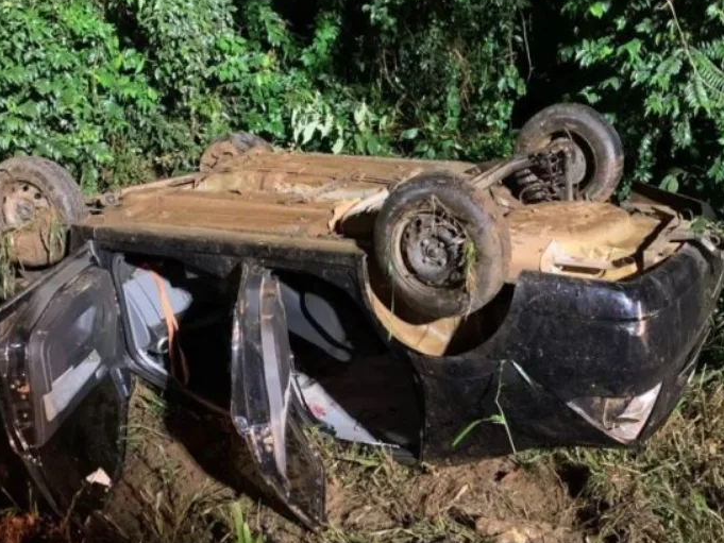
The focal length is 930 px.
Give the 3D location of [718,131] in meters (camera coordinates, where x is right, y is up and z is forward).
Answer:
(1.76, 0.69, 4.50)

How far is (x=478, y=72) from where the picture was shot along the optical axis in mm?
6086

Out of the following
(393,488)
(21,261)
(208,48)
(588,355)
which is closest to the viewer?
(588,355)

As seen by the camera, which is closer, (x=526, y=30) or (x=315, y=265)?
(x=315, y=265)

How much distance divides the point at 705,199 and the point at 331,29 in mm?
2990

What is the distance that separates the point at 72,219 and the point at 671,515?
2821 millimetres

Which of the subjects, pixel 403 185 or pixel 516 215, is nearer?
pixel 403 185

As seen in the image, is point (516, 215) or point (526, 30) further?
point (526, 30)

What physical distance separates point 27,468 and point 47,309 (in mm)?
634

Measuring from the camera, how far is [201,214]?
157 inches

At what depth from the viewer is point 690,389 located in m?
4.03

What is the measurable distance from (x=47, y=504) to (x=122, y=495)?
12.4 inches

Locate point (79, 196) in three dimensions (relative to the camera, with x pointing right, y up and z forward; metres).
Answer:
(-1.29, 0.35, 4.31)

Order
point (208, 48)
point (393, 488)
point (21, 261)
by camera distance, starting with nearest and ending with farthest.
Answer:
point (393, 488)
point (21, 261)
point (208, 48)

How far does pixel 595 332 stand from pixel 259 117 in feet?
11.7

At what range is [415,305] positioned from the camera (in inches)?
132

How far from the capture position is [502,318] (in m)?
3.38

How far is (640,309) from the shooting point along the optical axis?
3.01 metres

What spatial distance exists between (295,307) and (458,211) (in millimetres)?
1094

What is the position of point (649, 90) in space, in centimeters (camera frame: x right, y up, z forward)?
(149, 94, 473)

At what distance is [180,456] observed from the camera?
4.21 meters

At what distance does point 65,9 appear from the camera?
5.29 metres

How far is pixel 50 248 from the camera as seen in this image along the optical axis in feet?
14.1
